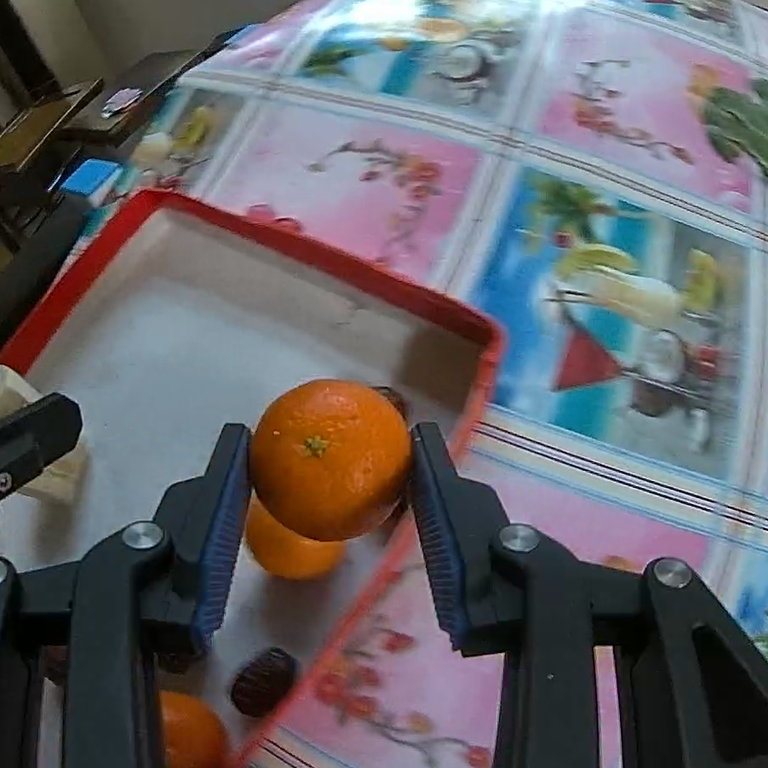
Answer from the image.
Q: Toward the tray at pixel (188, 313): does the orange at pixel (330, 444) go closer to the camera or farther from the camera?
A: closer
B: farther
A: B
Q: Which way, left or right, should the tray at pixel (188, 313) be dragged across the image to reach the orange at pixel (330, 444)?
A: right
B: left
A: A
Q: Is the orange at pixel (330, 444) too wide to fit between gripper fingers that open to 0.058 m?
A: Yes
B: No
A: B
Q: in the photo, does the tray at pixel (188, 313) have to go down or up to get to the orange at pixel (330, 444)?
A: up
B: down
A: B
